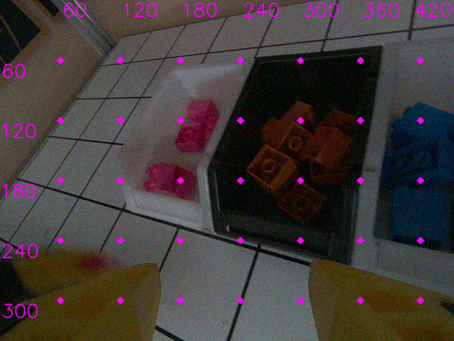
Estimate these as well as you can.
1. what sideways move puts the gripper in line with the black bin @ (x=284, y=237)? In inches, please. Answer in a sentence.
Lining my fingers up with the black bin @ (x=284, y=237) takes a sideways move of 1.7 in to the right.
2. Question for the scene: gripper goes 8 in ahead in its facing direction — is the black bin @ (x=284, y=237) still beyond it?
no
